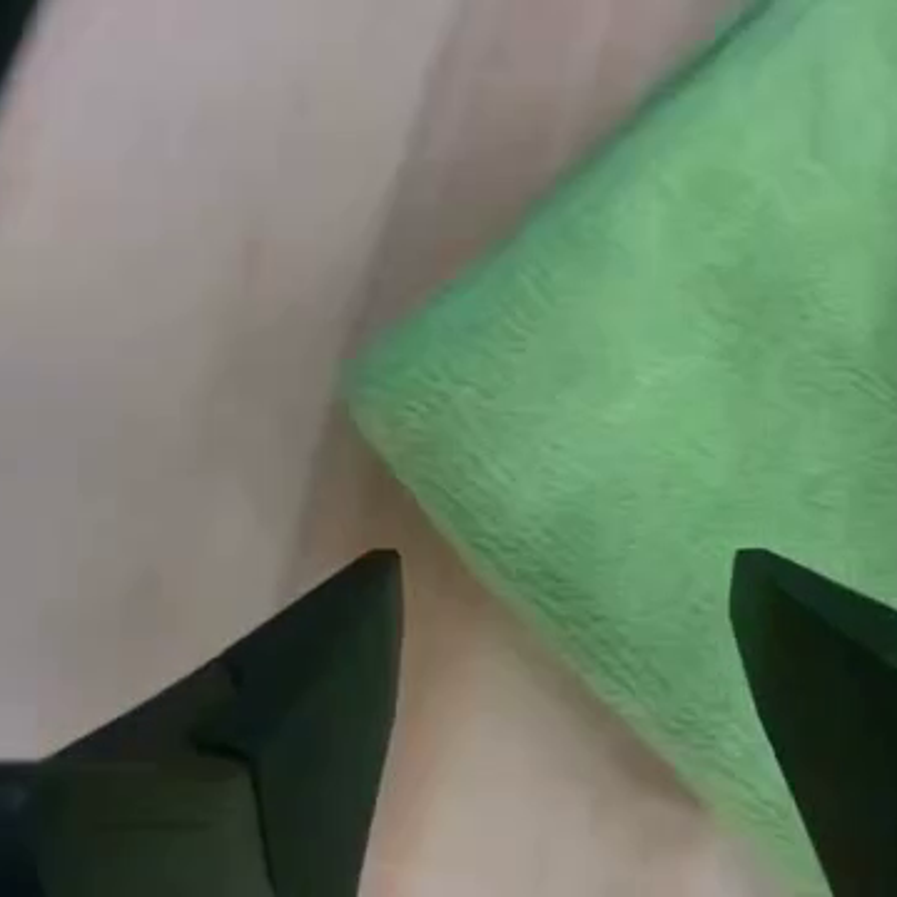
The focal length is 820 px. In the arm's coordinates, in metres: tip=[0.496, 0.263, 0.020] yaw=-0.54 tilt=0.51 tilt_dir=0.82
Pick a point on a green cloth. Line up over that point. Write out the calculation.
Green cloth: at (868, 337)
Going straight down, the gripper lands at: (568, 582)
Gap right in the picture: about 0.054 m
Gap up in the picture: about 0.042 m
Picture right, in the arm's axes = (cos(yaw), sin(yaw)) = (cos(-0.54), sin(-0.54)) = (0.858, -0.514)
Picture up, in the arm's axes = (-sin(yaw), cos(yaw)) = (0.514, 0.858)
Move = gap right * picture right + gap up * picture up = 0.054 * (0.858, -0.514) + 0.042 * (0.514, 0.858) = (0.068, 0.008) m
Goal = tip + move = (0.496, 0.263) + (0.068, 0.008) = (0.564, 0.271) m
Distance to move = sqrt(0.068^2 + 0.008^2) = 0.068 m
Already lined up (within 0.02 m)? 0.068 >= 0.02, so no
